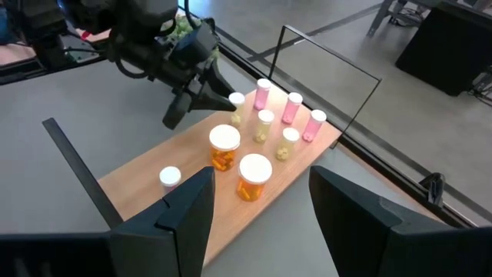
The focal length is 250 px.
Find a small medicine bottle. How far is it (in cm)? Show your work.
Location: (255, 165)
Opposite edges: (239, 176), (268, 178)
Size in pixels = √((268 − 239)² + (178 − 176)²) = 29 px
Physical size ≈ 3.8 cm
Depth = focal length × physical size ÷ size in pixels = 250 × 3.8 ÷ 29 = 32.8 cm
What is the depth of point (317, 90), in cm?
203.6
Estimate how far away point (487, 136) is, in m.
1.861
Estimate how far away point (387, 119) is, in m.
1.889
